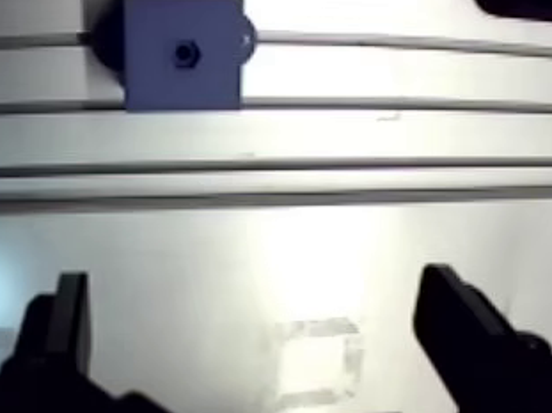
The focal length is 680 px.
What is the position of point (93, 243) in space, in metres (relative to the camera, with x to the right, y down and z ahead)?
(-0.141, 0.029, 0.513)

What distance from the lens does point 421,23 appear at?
518 mm

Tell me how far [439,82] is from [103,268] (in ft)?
1.017

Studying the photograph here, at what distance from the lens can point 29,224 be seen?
493 millimetres

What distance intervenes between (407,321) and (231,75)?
0.305 m

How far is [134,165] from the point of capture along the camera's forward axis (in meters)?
0.512

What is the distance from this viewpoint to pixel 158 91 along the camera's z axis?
420 mm

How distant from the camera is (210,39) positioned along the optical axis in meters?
0.416

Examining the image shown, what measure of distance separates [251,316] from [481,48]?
299 mm

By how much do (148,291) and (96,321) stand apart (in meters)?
0.051

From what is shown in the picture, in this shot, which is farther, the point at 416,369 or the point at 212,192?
the point at 416,369

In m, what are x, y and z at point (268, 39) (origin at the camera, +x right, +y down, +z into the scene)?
(-0.003, -0.124, 0.502)

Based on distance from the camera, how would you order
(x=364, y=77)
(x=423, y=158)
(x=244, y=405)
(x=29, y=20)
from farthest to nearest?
(x=244, y=405) > (x=423, y=158) > (x=364, y=77) > (x=29, y=20)

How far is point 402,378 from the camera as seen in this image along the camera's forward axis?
642 mm

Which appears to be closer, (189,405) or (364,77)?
(364,77)

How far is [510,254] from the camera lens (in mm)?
612

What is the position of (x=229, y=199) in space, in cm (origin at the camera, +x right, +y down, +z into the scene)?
(-3.6, -0.6, 53.5)

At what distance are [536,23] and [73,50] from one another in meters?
0.382

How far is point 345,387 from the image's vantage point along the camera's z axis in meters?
0.629

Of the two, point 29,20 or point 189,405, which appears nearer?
point 29,20

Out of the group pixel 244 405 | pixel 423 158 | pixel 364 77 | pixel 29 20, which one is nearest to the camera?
pixel 29 20

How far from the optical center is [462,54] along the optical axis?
536 millimetres

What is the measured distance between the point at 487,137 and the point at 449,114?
4.5 centimetres
